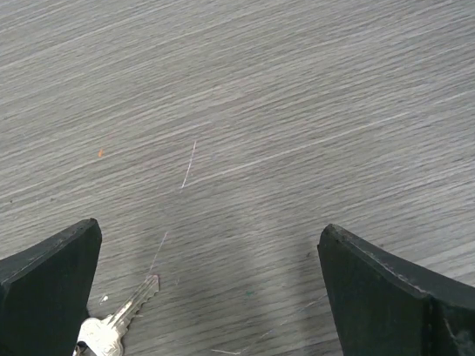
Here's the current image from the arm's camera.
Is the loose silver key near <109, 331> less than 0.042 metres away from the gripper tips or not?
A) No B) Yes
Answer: A)
